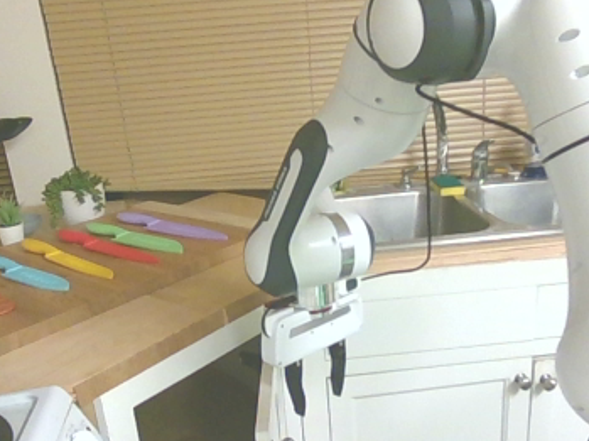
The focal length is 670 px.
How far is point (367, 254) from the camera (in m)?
0.906
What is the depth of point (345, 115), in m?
0.735
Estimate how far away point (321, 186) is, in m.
0.780
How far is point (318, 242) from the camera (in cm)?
87.5
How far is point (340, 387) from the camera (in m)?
1.103
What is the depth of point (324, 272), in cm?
88.8
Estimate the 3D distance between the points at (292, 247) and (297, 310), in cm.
17.8
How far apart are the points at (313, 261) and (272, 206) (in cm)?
9.3
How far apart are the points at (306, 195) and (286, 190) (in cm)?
3.2
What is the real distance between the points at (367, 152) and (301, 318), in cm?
33.2
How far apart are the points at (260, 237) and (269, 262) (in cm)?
3.6
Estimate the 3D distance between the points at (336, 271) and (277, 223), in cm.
11.8
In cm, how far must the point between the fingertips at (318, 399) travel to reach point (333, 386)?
4.1
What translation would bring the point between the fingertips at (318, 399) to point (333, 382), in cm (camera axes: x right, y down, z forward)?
2.6, -2.4, 2.4
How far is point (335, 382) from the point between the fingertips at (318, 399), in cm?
4.3
